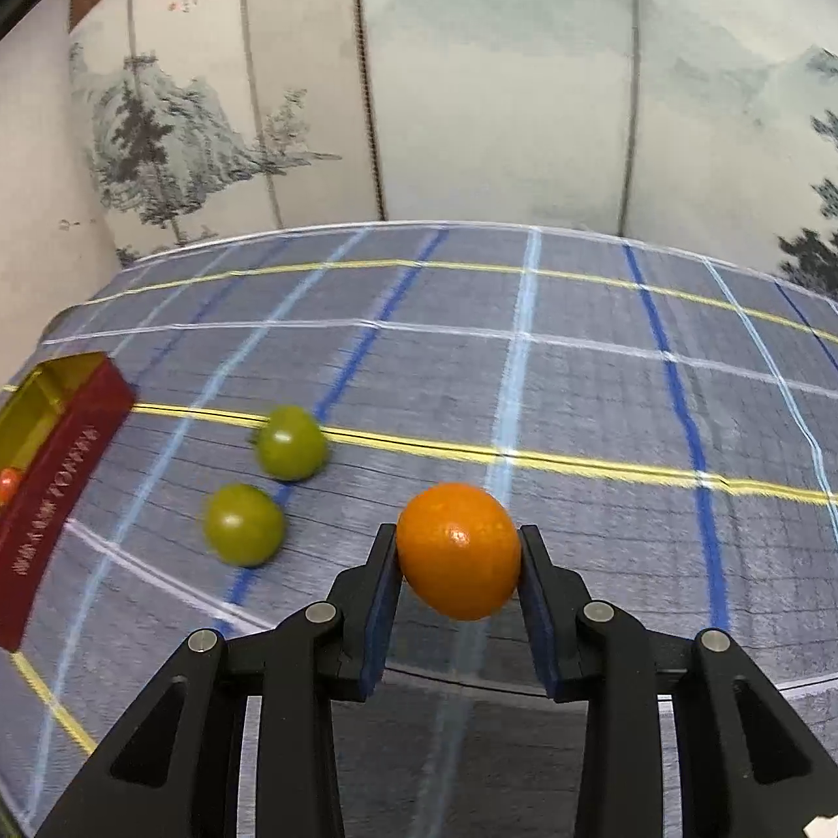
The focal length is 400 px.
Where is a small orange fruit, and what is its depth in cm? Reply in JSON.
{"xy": [457, 549], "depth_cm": 9.8}
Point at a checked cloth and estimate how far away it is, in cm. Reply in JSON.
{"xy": [590, 395], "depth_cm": 22.6}
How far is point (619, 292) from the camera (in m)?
0.311
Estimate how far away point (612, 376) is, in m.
0.236
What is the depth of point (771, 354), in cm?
25.3
